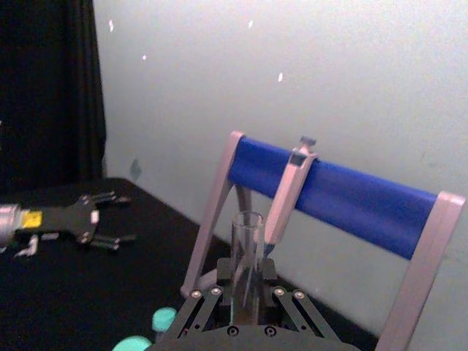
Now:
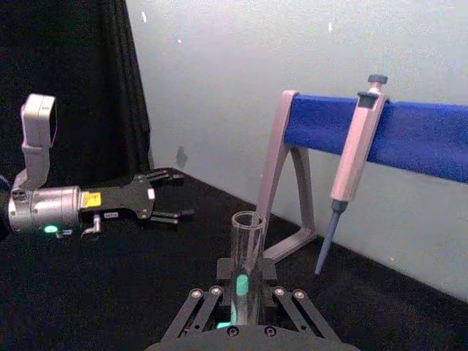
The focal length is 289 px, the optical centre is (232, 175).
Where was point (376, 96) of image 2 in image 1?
[305, 157]
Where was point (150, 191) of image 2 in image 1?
[94, 213]
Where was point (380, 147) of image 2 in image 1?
[306, 199]
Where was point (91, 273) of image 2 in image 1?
[21, 293]
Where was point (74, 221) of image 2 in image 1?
[9, 241]
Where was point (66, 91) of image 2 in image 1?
[17, 90]
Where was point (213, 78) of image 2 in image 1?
[173, 100]
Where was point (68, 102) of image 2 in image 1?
[18, 101]
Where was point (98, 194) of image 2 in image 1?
[38, 214]
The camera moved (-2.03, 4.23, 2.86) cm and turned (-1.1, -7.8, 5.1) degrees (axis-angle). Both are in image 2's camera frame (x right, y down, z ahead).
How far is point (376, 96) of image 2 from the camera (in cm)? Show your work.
Match in image 1: (305, 157)
Lens distortion: small
Without the rotation = (305, 157) rotated by (1.1, 7.8, -5.1) degrees = (346, 142)
Disparity in y = 142 − 96 = 46 px
Pixels from centre = 142 − 175 = -33 px
Depth = (focal length × move down − pixels from centre × move ahead) / disparity = (289 × 4.23 − (-33) × 2.86) / 46 = (1222.47 − (-94.38)) / 46 = 1316.85 / 46 = 28.6 cm
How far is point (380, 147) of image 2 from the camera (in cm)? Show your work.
Match in image 1: (306, 199)
Lens distortion: small
Without the rotation = (306, 199) rotated by (1.1, 7.8, -5.1) degrees = (351, 186)
Disparity in y = 186 − 147 = 39 px
Pixels from centre = 186 − 175 = 11 px
Depth = (focal length × move down − pixels from centre × move ahead) / disparity = (289 × 4.23 − 11 × 2.86) / 39 = (1222.47 − 31.46) / 39 = 1191.01 / 39 = 30.5 cm
